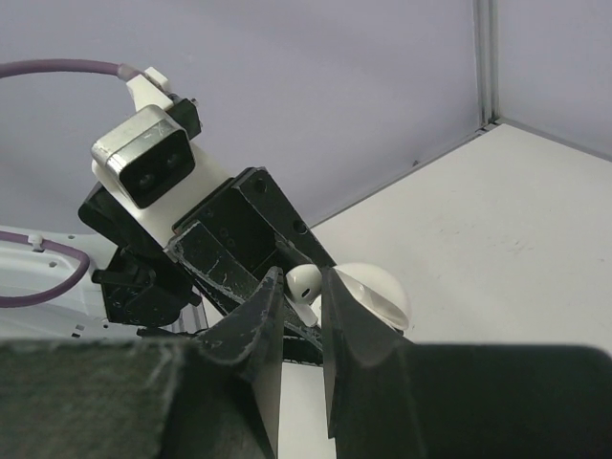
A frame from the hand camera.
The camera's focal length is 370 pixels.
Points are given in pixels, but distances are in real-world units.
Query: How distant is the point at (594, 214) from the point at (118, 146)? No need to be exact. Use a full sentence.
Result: The real-world distance between the point at (118, 146) and the point at (594, 214) is approximately 62 cm.
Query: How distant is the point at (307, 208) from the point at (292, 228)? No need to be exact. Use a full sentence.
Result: The real-world distance between the point at (292, 228) and the point at (307, 208) is approximately 59 cm.
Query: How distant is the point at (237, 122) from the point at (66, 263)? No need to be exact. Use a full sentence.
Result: The real-world distance between the point at (66, 263) and the point at (237, 122) is approximately 41 cm.
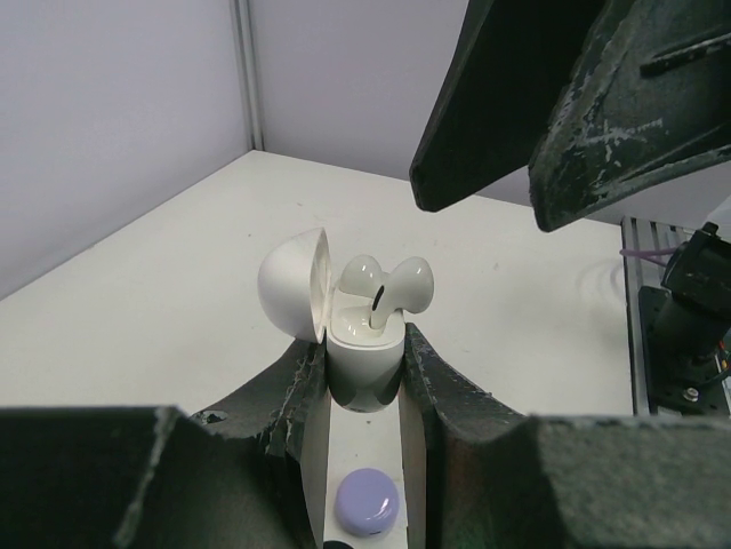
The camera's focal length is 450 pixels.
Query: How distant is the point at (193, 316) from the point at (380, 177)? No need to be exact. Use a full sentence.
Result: The real-world distance between the point at (380, 177) and the point at (193, 316) is approximately 45 cm.
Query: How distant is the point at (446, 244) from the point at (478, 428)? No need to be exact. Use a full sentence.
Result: The real-world distance between the point at (478, 428) and the point at (446, 244) is approximately 61 cm.
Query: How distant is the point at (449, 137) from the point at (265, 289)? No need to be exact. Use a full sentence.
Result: The real-world distance between the point at (265, 289) and the point at (449, 137) is approximately 6 cm.
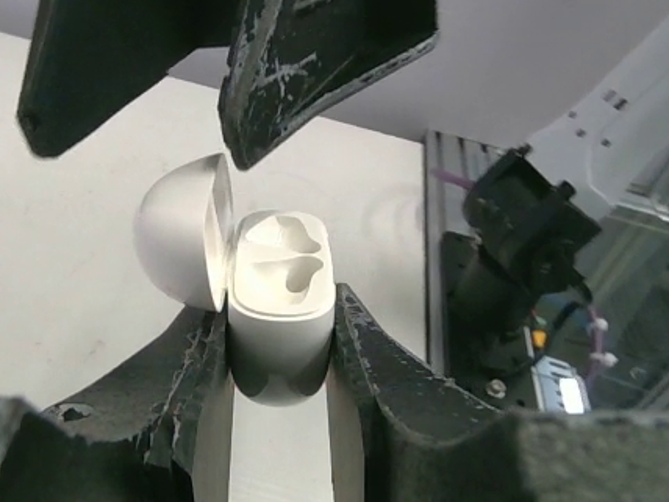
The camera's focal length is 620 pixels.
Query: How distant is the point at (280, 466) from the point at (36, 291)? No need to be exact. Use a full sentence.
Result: The real-world distance between the point at (36, 291) and the point at (280, 466) is approximately 22 cm.
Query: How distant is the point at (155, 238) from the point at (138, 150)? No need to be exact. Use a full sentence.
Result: The real-world distance between the point at (138, 150) and the point at (155, 238) is approximately 52 cm.
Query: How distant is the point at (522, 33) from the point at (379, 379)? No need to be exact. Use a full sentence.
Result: The real-world distance between the point at (379, 379) and the point at (522, 33) is approximately 69 cm.
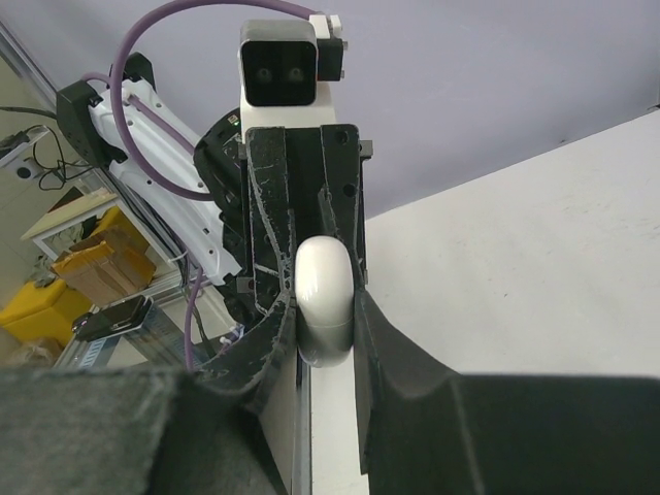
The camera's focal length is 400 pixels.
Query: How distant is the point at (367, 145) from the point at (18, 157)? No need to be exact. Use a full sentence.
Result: The real-world distance between the point at (18, 157) and the point at (367, 145) is approximately 84 cm.
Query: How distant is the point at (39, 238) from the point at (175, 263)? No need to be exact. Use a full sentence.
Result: The real-world distance between the point at (175, 263) and the point at (39, 238) is approximately 156 cm.
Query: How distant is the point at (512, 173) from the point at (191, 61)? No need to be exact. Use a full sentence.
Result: The real-world distance between the point at (191, 61) and the point at (512, 173) is approximately 58 cm.
